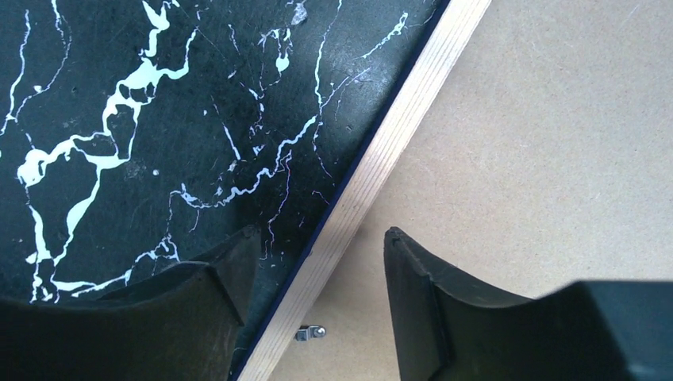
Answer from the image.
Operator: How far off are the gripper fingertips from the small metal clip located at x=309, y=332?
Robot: 7.3 cm
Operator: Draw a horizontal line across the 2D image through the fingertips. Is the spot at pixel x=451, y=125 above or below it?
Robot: above
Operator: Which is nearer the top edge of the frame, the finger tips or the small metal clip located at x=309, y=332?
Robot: the finger tips
